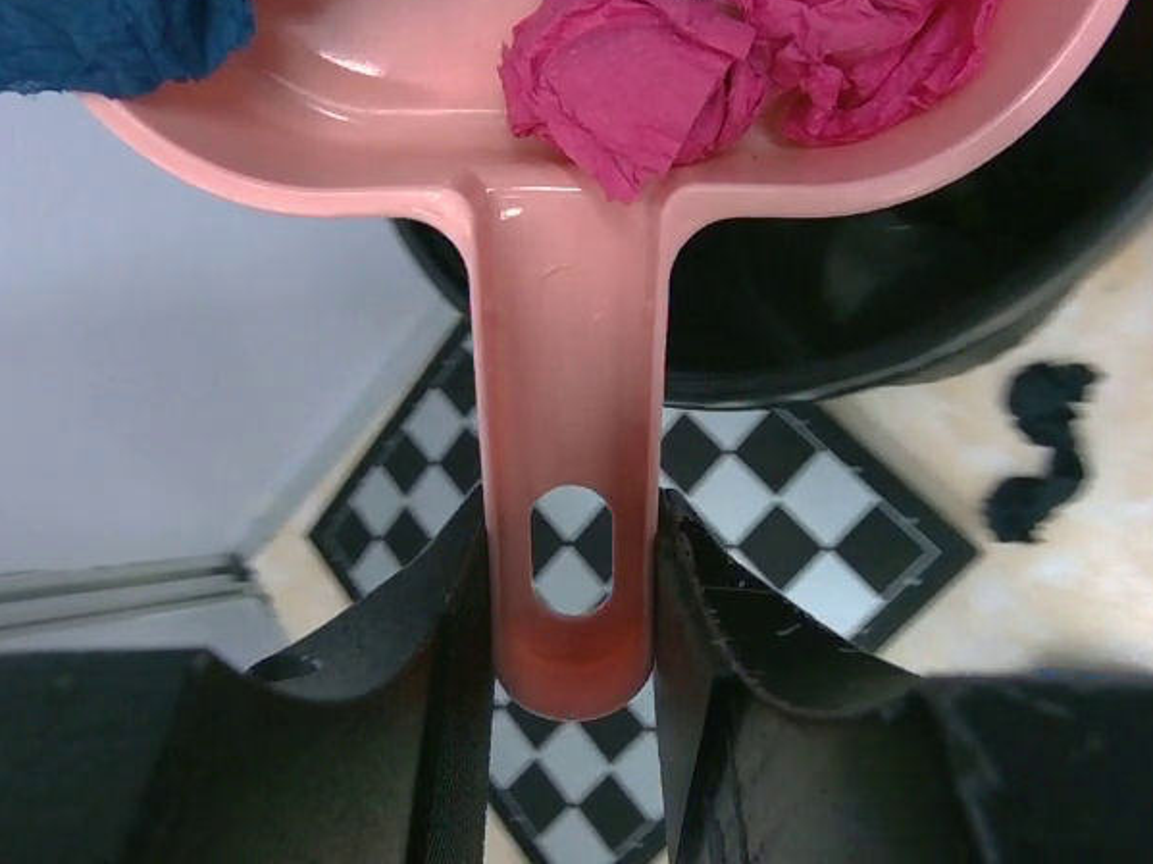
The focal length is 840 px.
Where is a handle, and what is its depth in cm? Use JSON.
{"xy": [568, 258], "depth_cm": 11.4}
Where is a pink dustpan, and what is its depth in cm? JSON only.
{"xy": [341, 124], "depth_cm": 12.4}
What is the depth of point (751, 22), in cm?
11.4
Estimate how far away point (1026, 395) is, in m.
0.390
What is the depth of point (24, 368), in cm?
43.3
